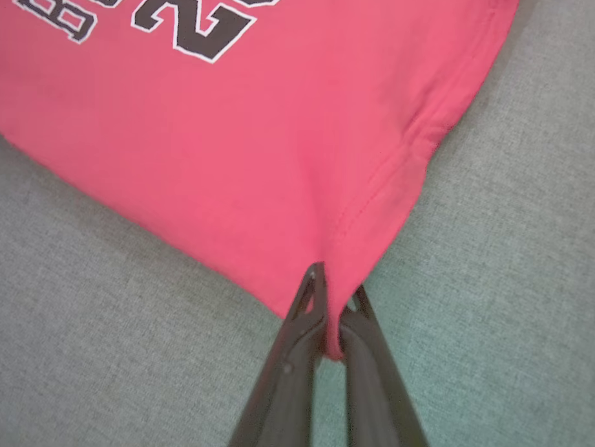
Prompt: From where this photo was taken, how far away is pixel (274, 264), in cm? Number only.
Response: 13.8

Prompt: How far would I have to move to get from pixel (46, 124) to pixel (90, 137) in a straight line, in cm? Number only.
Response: 2.8

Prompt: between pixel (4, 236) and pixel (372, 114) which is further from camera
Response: pixel (4, 236)

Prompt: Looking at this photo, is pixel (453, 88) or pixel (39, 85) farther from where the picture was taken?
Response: pixel (39, 85)

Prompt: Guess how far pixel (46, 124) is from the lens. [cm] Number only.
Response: 18.1

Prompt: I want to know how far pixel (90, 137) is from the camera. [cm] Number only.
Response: 17.5

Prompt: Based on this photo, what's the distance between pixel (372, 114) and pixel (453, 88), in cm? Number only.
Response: 5.2

